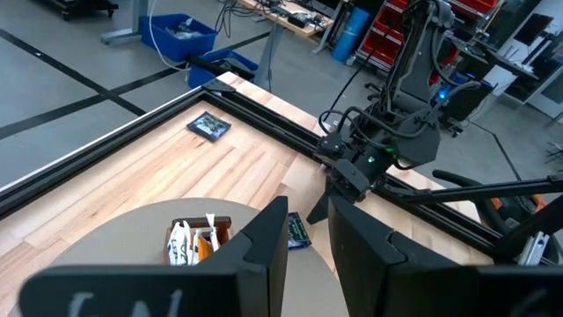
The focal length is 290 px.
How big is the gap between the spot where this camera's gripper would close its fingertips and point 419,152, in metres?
0.32

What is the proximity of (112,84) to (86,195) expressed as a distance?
1877 millimetres

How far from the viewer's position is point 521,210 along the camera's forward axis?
1.46 meters

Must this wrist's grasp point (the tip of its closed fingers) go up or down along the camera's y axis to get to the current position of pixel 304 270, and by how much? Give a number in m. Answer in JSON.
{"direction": "down", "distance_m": 0.140}

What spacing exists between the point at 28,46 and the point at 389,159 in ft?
8.20

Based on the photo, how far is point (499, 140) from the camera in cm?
400.4

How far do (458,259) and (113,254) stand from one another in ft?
1.96

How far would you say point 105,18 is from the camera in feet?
8.39

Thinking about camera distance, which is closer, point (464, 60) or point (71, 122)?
point (71, 122)

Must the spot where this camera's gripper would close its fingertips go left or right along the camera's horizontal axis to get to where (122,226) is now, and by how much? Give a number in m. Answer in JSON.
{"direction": "left", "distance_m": 0.217}

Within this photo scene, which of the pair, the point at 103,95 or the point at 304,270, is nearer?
the point at 304,270

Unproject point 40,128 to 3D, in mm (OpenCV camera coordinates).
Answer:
(-1261, -170, 1456)

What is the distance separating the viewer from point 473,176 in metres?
2.85

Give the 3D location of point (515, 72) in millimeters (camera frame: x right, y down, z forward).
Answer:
(2472, -944, 3011)

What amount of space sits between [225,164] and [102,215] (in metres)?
0.21

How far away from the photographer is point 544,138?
4.87 metres

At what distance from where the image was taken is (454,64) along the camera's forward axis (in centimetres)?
324.6

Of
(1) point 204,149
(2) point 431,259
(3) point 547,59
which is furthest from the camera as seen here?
(3) point 547,59

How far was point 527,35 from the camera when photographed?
295.5cm

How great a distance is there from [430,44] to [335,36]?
368.9 cm

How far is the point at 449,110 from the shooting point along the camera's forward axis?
340.7 centimetres

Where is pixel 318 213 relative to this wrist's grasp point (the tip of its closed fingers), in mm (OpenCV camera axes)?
(43, 63, 336)

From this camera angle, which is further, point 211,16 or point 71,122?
point 211,16

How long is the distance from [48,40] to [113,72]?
509 millimetres

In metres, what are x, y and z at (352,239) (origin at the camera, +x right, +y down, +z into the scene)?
(0.019, 0.021, 0.077)

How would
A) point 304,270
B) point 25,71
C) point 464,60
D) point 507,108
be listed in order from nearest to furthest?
point 304,270, point 25,71, point 464,60, point 507,108

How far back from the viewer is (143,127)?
0.49 m
